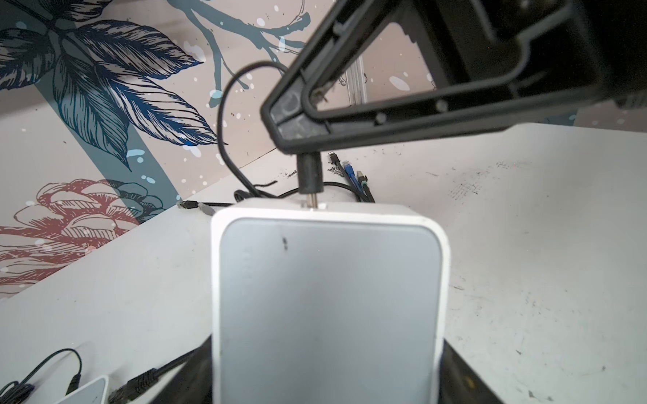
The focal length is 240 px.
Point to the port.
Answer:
(316,205)

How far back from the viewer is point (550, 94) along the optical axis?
56 millimetres

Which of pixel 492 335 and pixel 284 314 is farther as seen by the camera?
pixel 492 335

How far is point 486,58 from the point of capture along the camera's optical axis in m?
0.064

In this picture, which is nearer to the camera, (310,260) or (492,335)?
(310,260)

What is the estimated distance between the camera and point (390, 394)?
0.072m

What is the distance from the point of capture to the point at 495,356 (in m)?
0.190

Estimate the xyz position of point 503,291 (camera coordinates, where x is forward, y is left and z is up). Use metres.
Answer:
(0.225, -0.162, -0.075)

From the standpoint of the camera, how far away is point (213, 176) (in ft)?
1.865

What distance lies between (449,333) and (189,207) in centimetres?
44.4

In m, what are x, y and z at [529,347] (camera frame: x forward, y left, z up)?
(0.190, -0.155, -0.102)

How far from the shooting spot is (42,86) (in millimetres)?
366

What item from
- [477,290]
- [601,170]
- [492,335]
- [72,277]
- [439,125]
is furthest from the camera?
[72,277]

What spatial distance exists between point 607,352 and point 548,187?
19.4 cm

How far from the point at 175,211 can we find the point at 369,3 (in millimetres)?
508

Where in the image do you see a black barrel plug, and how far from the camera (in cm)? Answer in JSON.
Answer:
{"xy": [310, 173], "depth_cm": 7.8}

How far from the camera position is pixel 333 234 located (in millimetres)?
68

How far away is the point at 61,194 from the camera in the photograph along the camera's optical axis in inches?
16.23

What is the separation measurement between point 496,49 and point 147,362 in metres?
0.339
